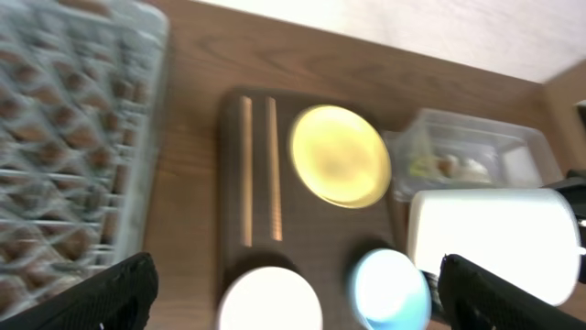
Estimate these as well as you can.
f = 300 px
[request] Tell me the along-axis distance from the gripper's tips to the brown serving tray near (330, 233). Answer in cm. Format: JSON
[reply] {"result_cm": 29.6}
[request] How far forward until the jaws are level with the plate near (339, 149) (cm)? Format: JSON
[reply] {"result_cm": 41.1}
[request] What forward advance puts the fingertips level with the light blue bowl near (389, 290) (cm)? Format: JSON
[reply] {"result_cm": 25.2}
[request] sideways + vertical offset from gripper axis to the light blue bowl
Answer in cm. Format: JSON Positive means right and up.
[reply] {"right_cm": 14.5, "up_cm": -29.8}
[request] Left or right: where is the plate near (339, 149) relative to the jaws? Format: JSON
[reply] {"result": "right"}
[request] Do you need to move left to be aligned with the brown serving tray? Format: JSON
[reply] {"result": false}
